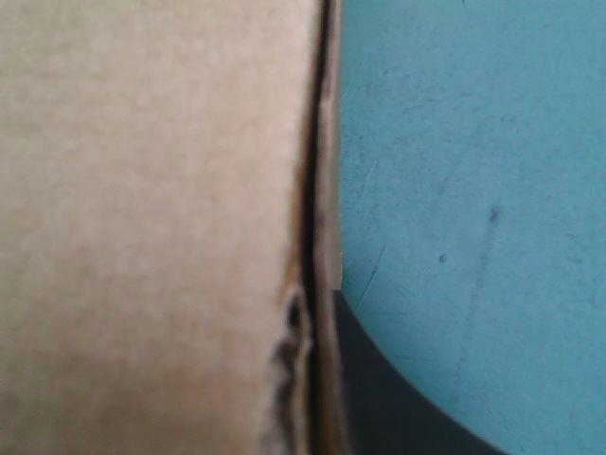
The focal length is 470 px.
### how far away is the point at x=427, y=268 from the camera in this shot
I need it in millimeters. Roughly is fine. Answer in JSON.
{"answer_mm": 252}

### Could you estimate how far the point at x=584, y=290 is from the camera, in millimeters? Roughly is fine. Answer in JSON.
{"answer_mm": 236}

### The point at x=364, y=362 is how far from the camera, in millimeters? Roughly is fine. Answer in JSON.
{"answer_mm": 87}

